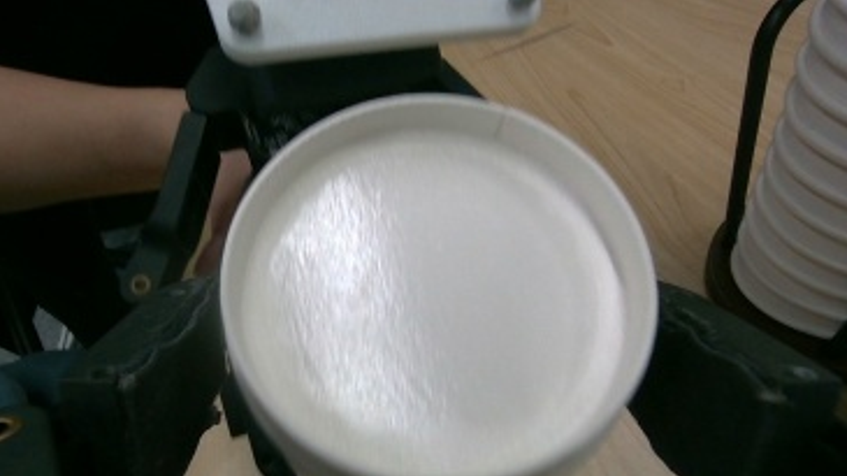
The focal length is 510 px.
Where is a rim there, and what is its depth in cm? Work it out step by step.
Pixel: (442, 300)
Edges: (296, 140), (566, 474)
Size in the image = √((566 - 296)² + (474 - 140)²) = 429 px
True size ≈ 7.0 cm
Depth = focal length · true size / size in the image = 510 · 7.0 / 429 = 8.3 cm
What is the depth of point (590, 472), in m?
0.216
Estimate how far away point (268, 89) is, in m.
0.130
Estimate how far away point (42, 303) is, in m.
0.429
